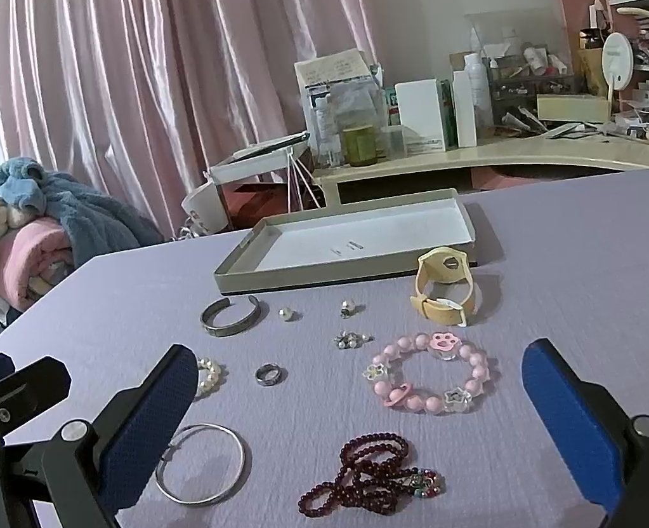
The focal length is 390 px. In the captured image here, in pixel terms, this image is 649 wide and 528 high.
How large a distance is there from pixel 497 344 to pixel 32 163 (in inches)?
53.57

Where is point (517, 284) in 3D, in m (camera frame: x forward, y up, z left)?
(0.328, -0.022, -0.176)

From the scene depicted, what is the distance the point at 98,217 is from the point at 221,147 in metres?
0.48

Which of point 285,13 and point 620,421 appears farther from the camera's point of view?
point 285,13

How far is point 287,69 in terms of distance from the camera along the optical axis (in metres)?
1.17

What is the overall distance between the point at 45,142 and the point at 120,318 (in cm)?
133.5

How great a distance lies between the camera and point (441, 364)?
26.8 cm

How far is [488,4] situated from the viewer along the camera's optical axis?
100.7 centimetres

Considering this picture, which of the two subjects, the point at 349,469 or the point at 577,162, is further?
the point at 577,162

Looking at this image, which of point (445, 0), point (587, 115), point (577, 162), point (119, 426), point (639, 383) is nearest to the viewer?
point (119, 426)

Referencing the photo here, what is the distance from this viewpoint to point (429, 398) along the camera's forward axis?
0.24 m

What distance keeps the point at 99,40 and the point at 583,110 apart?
1613 mm

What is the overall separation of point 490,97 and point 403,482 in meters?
1.11

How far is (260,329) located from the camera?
0.37 m

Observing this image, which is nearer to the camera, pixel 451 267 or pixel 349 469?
pixel 349 469

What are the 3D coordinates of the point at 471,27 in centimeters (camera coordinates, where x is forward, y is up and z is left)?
(104.4, 77.1, -46.7)

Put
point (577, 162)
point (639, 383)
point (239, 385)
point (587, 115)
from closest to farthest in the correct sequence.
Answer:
point (639, 383) < point (239, 385) < point (577, 162) < point (587, 115)

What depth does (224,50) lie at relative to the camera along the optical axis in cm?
113.8

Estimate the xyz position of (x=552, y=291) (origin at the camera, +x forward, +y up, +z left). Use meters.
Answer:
(0.305, -0.028, -0.200)

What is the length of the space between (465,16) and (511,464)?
1303 mm

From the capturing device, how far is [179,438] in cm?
25.8

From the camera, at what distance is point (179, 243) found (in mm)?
692

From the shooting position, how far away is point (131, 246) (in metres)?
1.24
